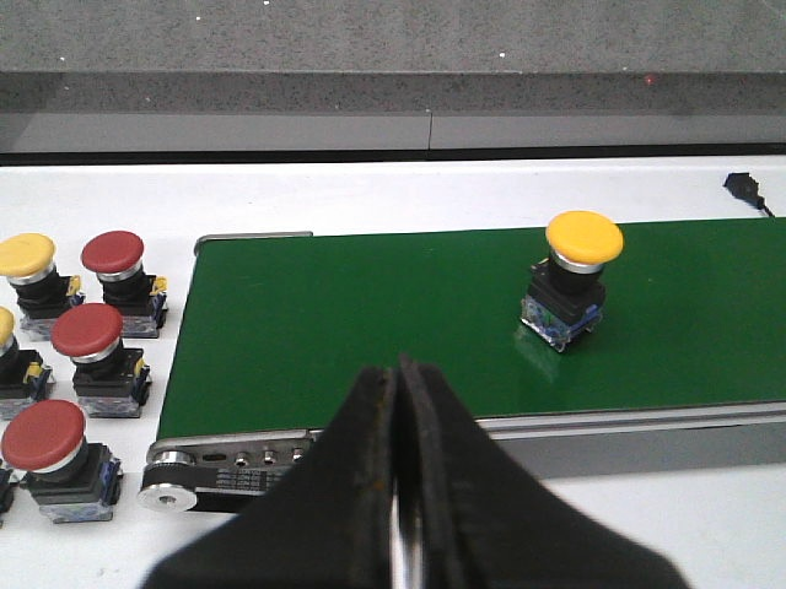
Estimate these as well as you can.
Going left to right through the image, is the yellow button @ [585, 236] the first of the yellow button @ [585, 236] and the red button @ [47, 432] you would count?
no

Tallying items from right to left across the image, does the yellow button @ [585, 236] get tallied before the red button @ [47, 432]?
yes

